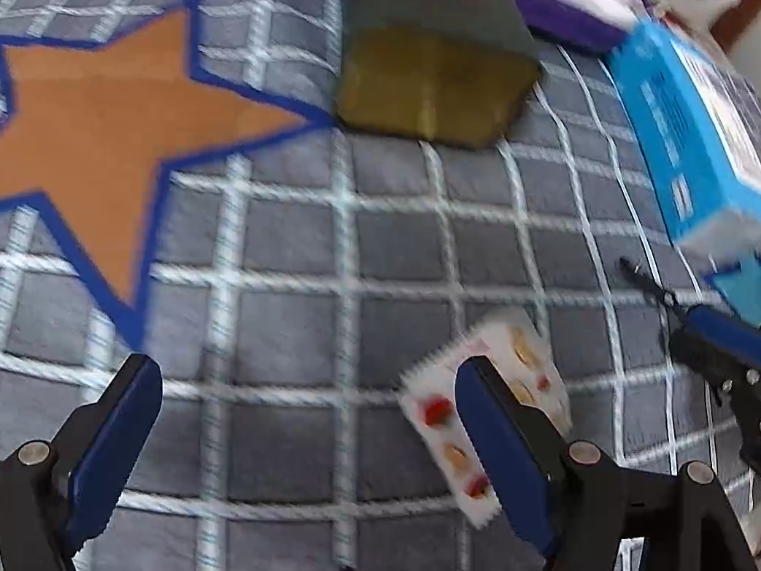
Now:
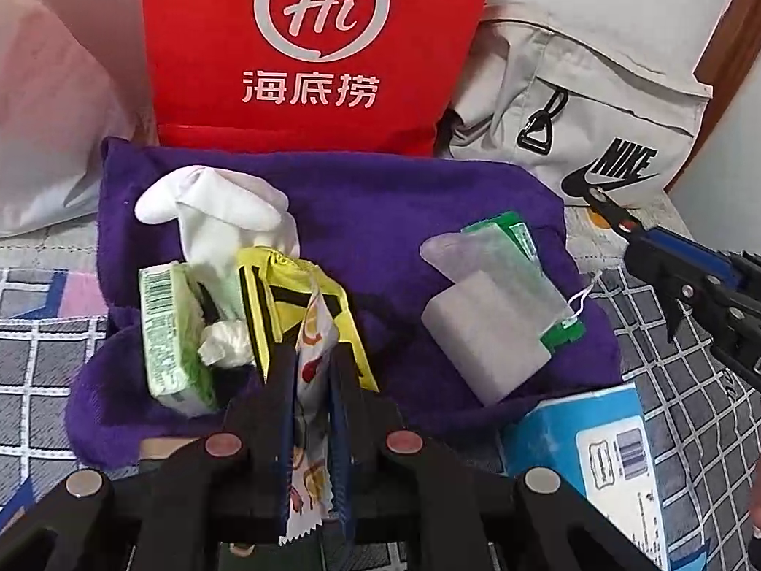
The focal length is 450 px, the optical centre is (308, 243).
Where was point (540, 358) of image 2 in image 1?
[631, 16]
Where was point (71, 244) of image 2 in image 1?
out of view
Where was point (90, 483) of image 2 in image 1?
on the gripper
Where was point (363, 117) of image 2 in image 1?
out of view
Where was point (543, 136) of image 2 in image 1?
out of view
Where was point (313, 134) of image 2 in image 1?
out of view
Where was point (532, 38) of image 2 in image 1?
out of view
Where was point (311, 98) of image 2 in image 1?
out of view
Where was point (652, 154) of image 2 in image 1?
out of view
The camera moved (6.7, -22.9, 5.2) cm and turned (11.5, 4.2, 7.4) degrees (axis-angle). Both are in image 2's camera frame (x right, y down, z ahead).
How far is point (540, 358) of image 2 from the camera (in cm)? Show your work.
Match in image 1: (631, 16)
Lens distortion: too large to triangulate
Depth ≈ 25.4 cm
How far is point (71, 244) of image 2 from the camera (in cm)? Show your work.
Match in image 1: out of view, so can't triangulate
Depth ≈ 30.0 cm
